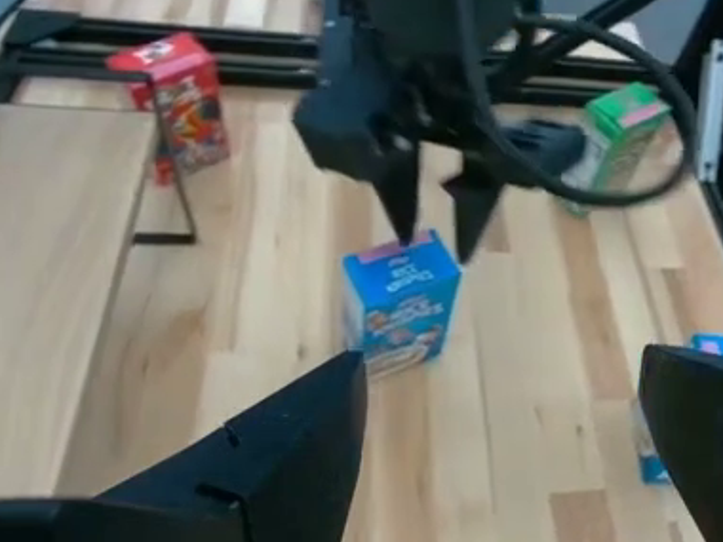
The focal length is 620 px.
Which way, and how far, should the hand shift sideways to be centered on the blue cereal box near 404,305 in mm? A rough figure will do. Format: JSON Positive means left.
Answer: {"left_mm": 40}
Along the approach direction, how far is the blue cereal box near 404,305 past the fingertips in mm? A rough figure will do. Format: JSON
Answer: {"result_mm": 291}
